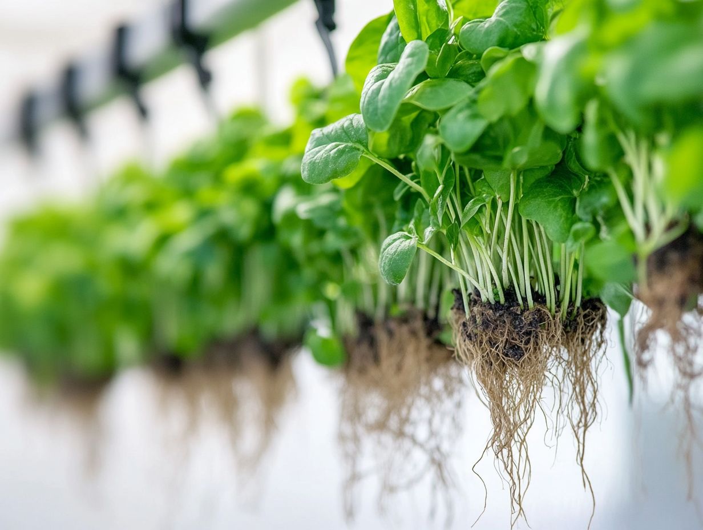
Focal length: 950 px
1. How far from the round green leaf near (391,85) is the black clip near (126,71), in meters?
Approximately 0.402 m
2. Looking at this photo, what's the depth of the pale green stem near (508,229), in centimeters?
Approximately 38.6 cm
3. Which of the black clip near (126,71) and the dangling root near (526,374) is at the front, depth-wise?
The dangling root
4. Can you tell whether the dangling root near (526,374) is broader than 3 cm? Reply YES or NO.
YES
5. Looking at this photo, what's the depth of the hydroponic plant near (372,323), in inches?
Approximately 19.8 in
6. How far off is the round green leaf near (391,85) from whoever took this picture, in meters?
Approximately 0.350 m
